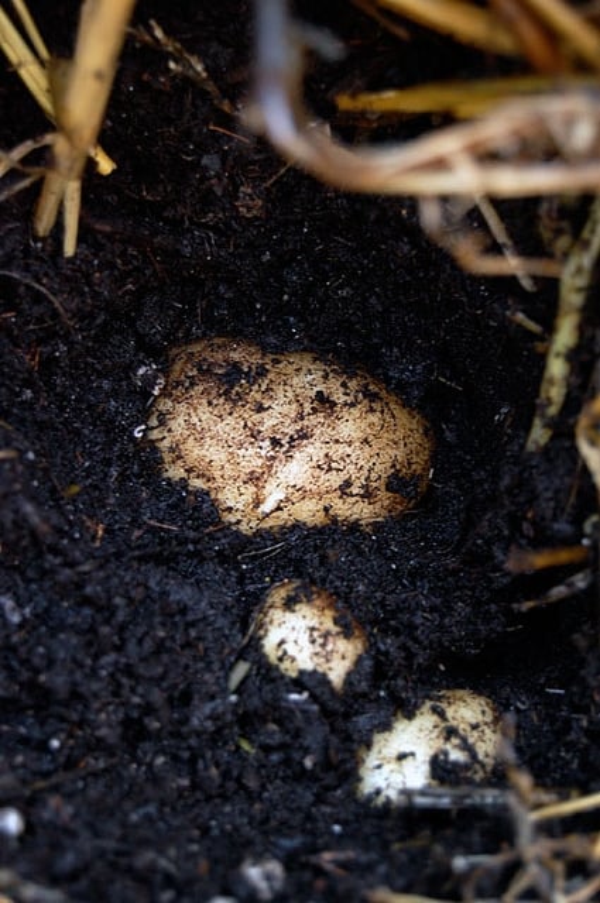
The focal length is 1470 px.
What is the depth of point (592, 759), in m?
0.294
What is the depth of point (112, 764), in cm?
28.8
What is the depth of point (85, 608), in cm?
29.9
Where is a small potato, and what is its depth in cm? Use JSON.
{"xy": [287, 438], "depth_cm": 33.7}
